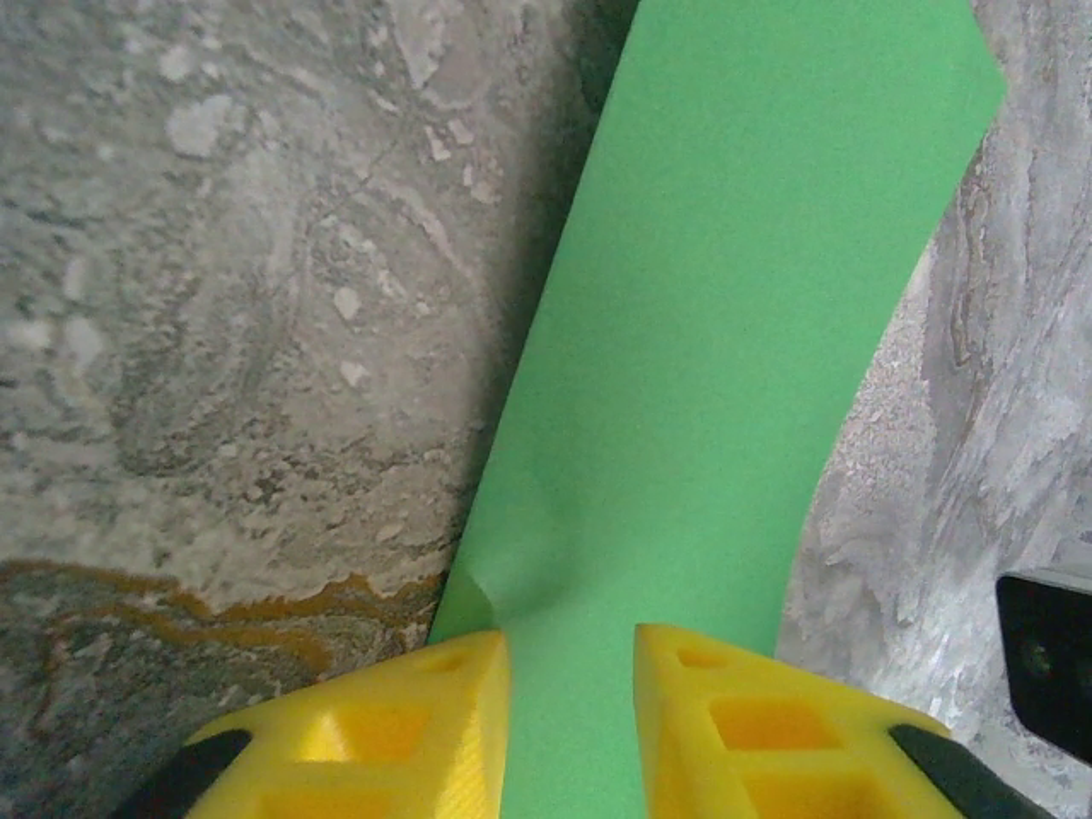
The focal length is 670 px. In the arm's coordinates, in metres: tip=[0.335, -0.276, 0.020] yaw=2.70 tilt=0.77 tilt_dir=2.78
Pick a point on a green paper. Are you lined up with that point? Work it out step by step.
Green paper: at (787, 144)
Where the gripper would land if lowered vertically: (531, 637)
Gap right in the image ≈ 0.054 m
Gap up in the image ≈ 0.066 m
Image right, in the arm's axes = (cos(yaw), sin(yaw)) = (cos(2.70), sin(2.70)) = (-0.904, 0.427)
Image up, in the arm's axes = (-sin(yaw), cos(yaw)) = (-0.427, -0.904)
Move = gap right × image right + gap up × image up = 0.054 × (-0.904, 0.427) + 0.066 × (-0.427, -0.904) = (-0.077, -0.037) m
New position = tip + move = (0.335, -0.276) + (-0.077, -0.037) = (0.258, -0.313) m
Distance to move = √((-0.077)² + (-0.037)²) = 0.085 m
Lined up (within 0.02 m)? 0.085 ≥ 0.02, so no
